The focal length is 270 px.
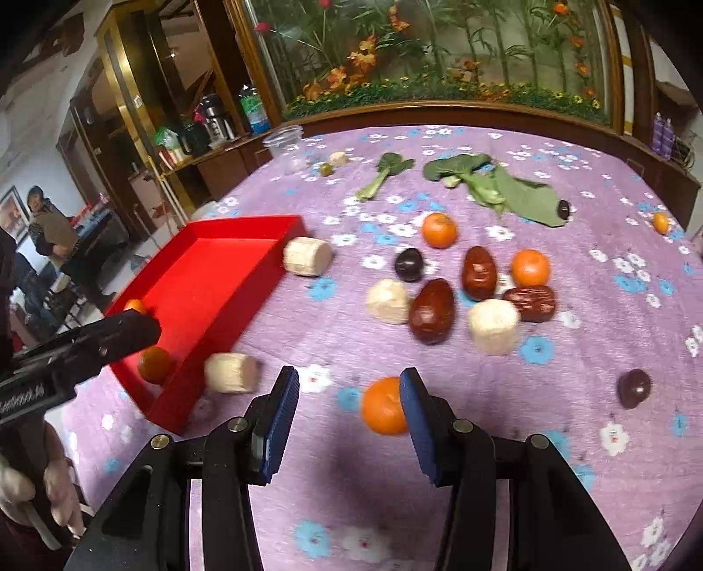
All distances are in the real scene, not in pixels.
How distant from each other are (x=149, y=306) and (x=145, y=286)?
0.157 ft

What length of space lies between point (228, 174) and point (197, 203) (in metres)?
0.711

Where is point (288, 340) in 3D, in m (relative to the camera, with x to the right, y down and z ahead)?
(-0.045, 0.029, 0.203)

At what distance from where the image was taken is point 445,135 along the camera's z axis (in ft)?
1.506

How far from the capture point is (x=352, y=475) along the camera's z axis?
0.419ft

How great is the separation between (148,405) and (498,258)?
33.0 centimetres

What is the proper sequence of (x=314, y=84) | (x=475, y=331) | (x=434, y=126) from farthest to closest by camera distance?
(x=314, y=84)
(x=434, y=126)
(x=475, y=331)

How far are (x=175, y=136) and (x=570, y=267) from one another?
6.971 ft

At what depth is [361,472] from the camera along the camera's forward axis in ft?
0.420

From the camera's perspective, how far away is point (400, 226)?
26.8 centimetres

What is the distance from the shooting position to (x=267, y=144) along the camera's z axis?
420 millimetres

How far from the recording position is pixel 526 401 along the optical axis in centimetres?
12.8

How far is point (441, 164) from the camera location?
0.340m

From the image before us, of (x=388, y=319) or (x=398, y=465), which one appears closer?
(x=398, y=465)

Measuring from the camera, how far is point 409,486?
0.116 metres

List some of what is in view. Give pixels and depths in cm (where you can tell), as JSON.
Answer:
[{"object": "table", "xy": [622, 483]}, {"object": "cup", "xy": [287, 147], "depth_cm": 42.8}]

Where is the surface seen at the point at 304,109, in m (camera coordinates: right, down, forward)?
(-0.228, -1.035, 1.155)

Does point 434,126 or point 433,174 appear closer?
point 433,174
